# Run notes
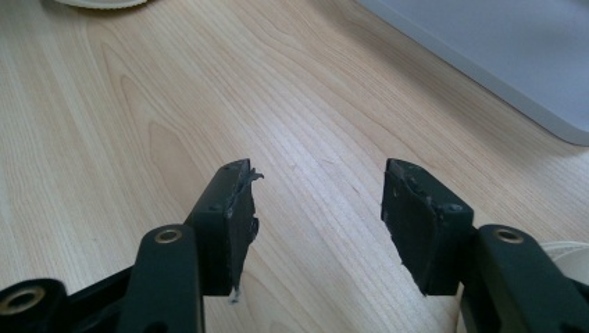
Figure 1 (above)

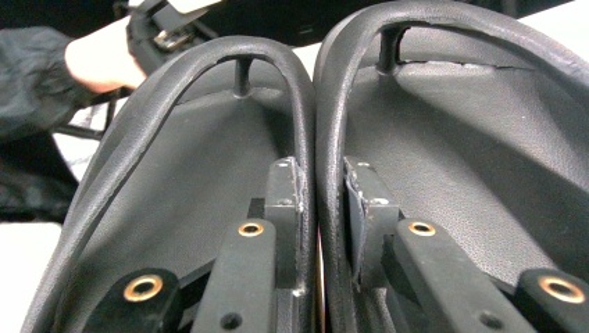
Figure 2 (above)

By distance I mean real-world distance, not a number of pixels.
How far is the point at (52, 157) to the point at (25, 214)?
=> About 0.085 meters, straight-line.
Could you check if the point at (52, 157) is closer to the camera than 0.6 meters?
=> yes
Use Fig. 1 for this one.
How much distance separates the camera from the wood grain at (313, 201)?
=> Close to 0.182 meters.
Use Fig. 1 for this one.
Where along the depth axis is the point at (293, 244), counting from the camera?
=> I'd estimate 0.171 meters.
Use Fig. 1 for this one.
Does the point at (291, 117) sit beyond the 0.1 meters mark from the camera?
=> yes
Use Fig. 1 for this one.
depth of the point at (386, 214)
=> Roughly 0.103 meters from the viewpoint.
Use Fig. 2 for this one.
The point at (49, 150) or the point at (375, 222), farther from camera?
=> That's the point at (49, 150).
